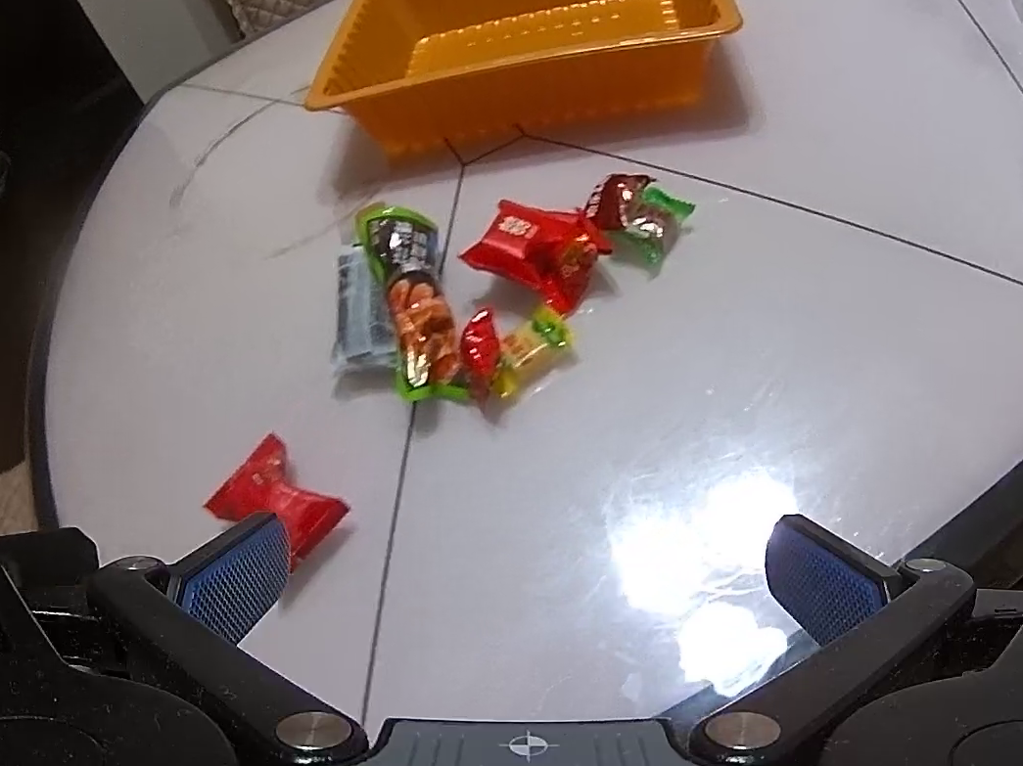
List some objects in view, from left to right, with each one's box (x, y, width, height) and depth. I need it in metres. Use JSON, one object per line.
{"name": "red candy packet", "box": [205, 434, 144, 135], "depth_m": 0.322}
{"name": "green snack packet", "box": [355, 204, 115, 197], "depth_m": 0.383}
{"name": "red candy packet", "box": [460, 201, 151, 114], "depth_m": 0.372}
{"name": "red candy packet", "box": [460, 308, 42, 92], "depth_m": 0.334}
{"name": "green snack packet", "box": [585, 174, 110, 93], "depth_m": 0.378}

